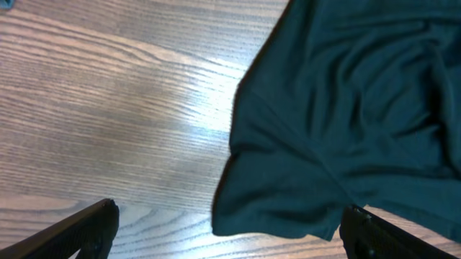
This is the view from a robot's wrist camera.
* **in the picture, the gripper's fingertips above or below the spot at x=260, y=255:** above
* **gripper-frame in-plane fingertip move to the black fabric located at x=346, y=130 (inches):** 5 right and 2 down
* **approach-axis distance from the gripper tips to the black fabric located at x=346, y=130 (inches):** 7
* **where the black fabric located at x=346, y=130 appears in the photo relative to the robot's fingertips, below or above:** above
